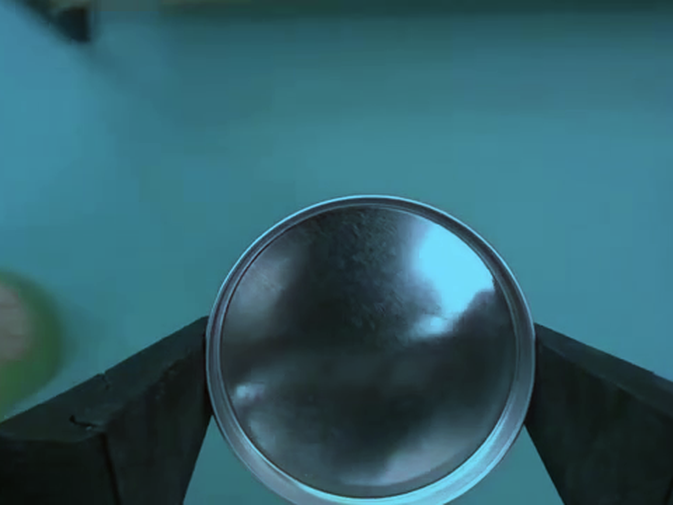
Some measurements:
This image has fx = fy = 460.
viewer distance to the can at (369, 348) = 96 millimetres.
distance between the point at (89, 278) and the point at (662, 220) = 303 millimetres.
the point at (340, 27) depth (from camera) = 215 millimetres.
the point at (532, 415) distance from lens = 93 millimetres.
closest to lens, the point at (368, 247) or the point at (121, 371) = The point at (121, 371).
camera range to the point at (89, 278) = 212 millimetres.
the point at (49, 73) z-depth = 198 millimetres.
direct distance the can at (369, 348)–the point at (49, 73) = 197 millimetres.
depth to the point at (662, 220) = 255 millimetres.
